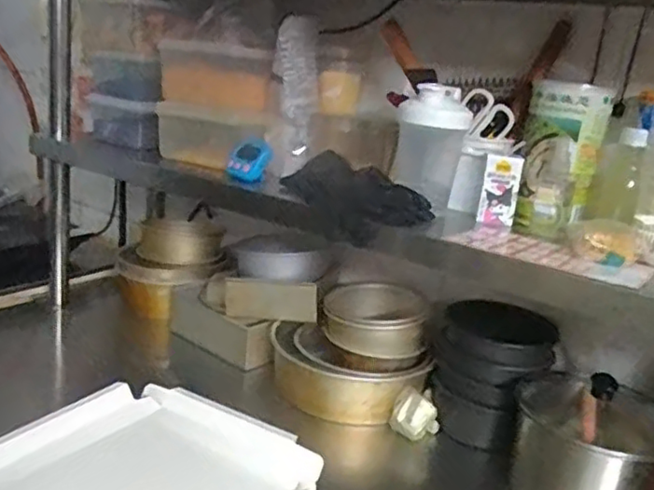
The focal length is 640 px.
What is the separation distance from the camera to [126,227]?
137.8 centimetres

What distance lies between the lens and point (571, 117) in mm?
778

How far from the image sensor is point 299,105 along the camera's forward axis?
938mm

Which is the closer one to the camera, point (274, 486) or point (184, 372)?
point (274, 486)

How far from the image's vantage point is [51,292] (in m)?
1.16

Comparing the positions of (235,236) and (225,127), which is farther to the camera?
(235,236)

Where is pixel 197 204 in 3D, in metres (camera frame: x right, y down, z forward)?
(-0.261, -0.082, 1.284)

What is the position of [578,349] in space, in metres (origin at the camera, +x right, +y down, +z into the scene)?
(0.336, 0.140, 0.849)

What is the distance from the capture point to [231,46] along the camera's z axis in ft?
3.13

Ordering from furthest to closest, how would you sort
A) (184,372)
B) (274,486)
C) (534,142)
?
(184,372) → (534,142) → (274,486)

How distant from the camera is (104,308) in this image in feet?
4.24

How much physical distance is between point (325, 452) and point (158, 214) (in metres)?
0.61

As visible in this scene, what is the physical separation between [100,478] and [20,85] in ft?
3.93

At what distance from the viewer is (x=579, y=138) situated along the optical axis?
779 mm

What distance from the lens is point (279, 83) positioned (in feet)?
3.10

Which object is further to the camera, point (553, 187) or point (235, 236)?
point (235, 236)

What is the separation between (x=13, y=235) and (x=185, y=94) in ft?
2.16

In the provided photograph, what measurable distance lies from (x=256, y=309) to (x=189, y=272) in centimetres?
21.2

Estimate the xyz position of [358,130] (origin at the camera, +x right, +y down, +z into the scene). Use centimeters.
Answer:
(4.5, -16.2, 90.4)

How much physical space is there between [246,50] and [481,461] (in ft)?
2.24

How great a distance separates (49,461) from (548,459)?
1.932ft

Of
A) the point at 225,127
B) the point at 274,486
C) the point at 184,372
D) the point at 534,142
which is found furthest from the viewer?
the point at 184,372

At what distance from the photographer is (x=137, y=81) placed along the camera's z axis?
106.5 centimetres
